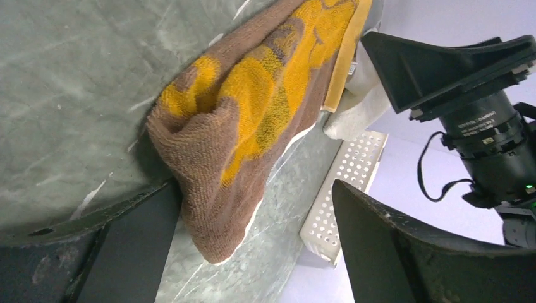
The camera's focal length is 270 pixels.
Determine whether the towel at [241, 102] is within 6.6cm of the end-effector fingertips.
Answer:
yes
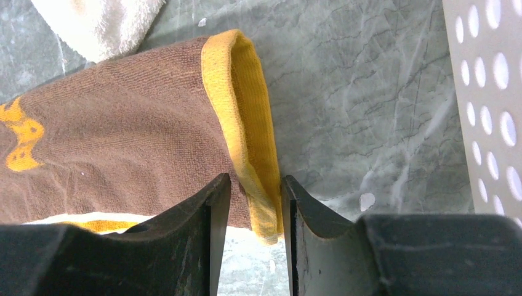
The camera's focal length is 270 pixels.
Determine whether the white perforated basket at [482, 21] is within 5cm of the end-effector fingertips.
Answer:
no
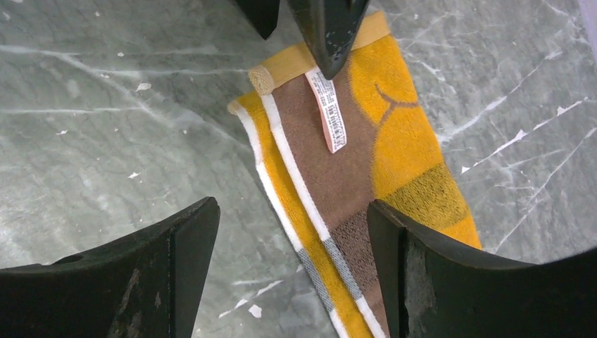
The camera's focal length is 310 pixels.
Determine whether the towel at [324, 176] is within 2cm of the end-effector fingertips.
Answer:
no
